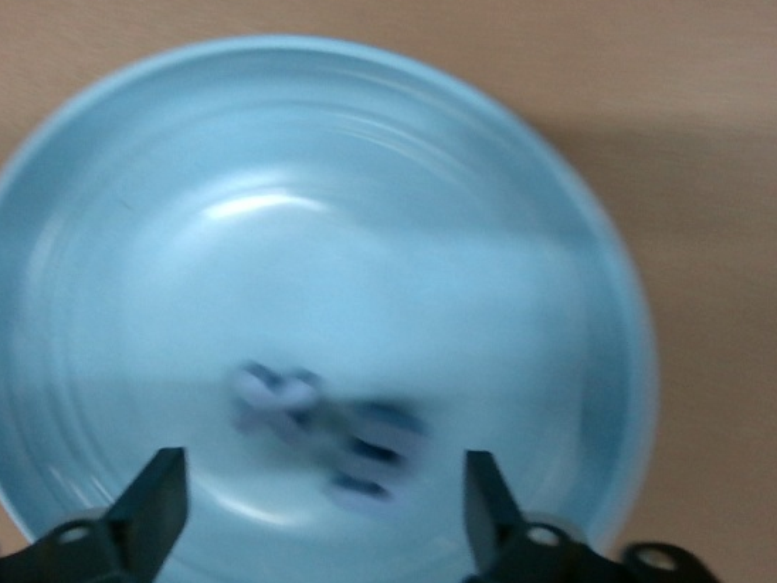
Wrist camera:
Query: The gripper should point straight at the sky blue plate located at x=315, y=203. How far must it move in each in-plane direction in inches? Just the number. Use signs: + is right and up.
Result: 0, 3
